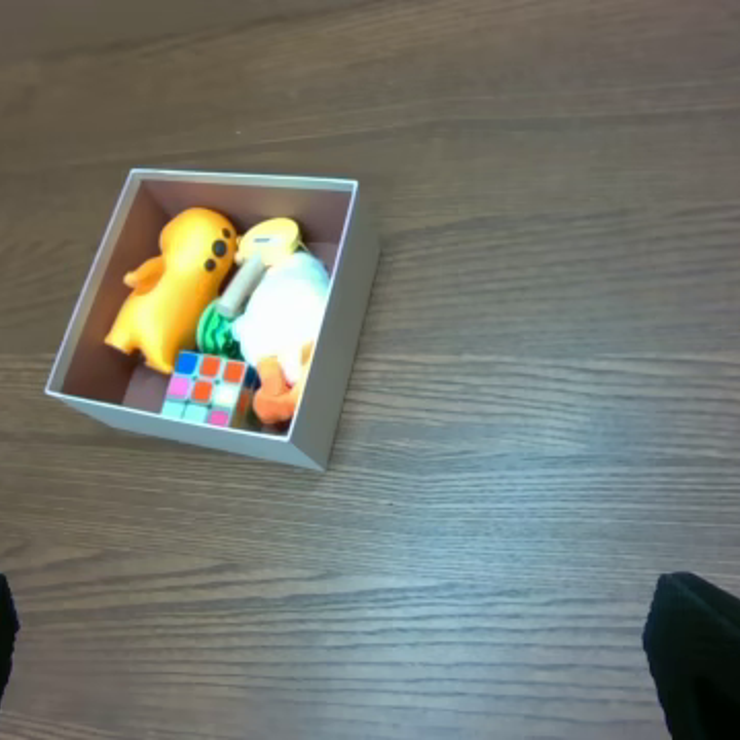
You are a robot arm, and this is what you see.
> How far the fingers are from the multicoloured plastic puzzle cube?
39.1 centimetres.
